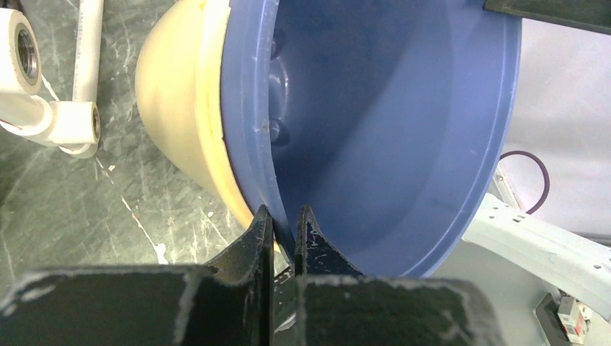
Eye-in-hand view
[request] What lateral offset separates the blue container at pixel (367, 83) from the gripper's fingertips (millimetres)?
[reply] right by 59
[request] How far should the end effector advance along its axis to be level with the blue container at pixel (367, 83) (millimetres)? Number only.
[reply] 149
